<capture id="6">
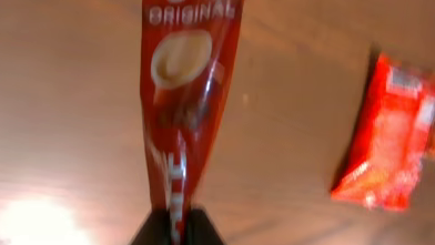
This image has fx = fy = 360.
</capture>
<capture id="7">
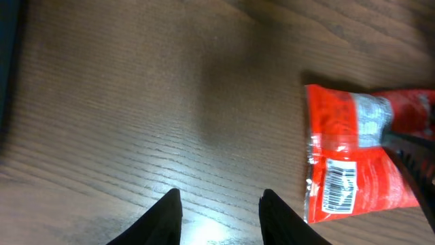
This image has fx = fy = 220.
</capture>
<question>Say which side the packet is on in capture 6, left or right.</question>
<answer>Right</answer>
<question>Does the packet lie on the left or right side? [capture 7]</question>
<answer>Right</answer>
